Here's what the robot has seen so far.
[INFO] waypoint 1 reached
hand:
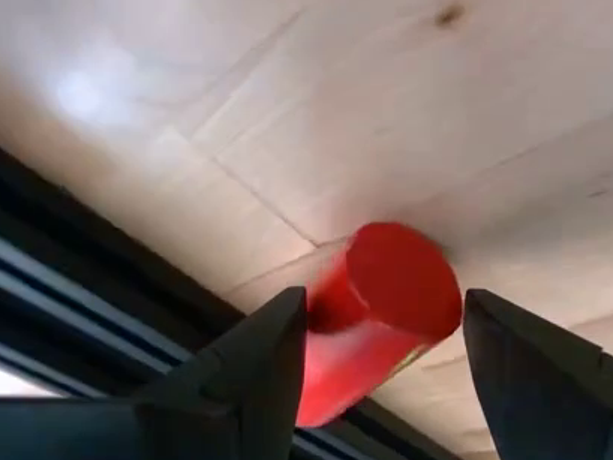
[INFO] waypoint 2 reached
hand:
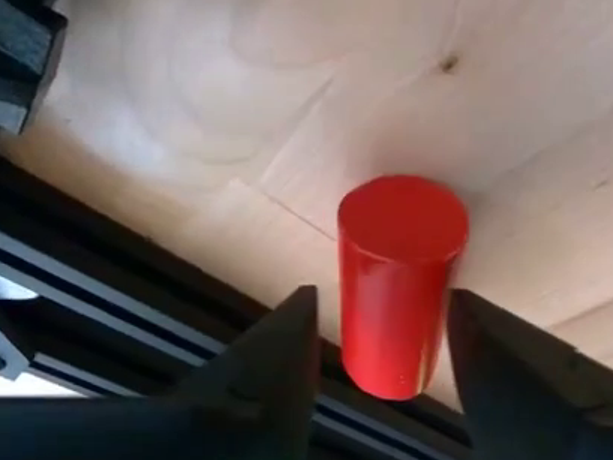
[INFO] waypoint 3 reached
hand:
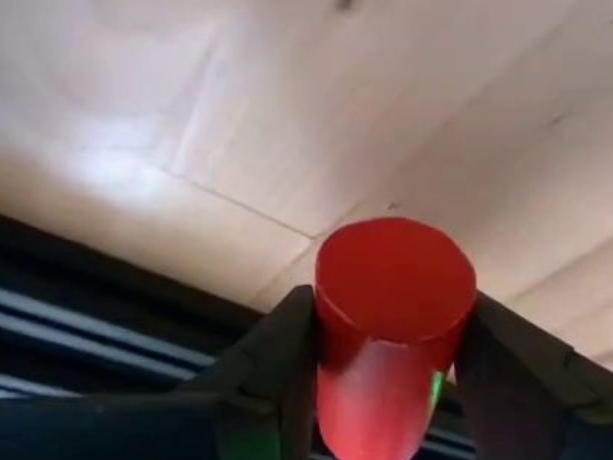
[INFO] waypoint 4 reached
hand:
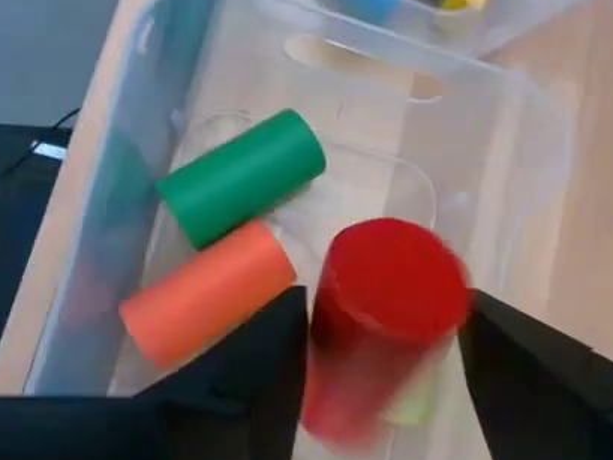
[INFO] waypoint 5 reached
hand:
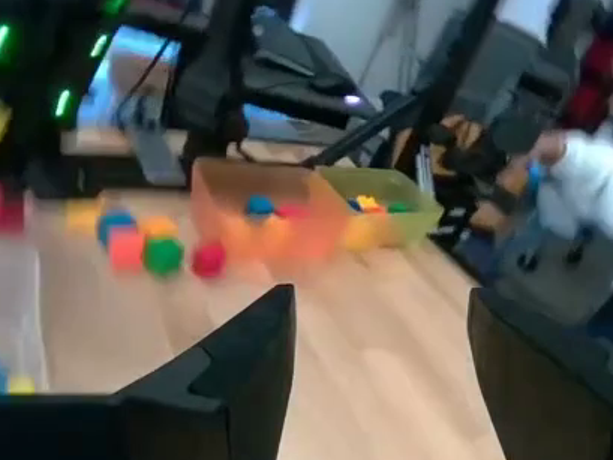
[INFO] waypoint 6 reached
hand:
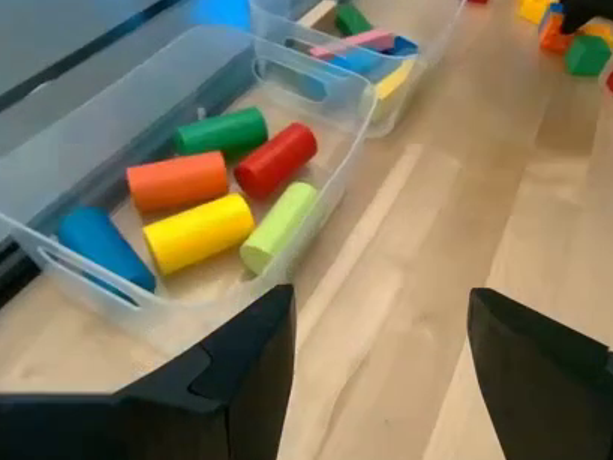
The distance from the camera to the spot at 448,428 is 0.253 metres.
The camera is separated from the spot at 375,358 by 0.276 metres.
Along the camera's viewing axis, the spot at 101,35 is 1.952 metres out.
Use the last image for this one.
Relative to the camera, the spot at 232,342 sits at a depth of 0.077 metres.
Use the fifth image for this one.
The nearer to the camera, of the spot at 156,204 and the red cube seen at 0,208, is the red cube seen at 0,208.
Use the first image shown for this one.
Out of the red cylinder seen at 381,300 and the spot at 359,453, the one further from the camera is the spot at 359,453.
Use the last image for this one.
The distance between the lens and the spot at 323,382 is 0.265 metres.
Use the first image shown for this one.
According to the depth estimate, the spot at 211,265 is 0.138 metres from the camera.
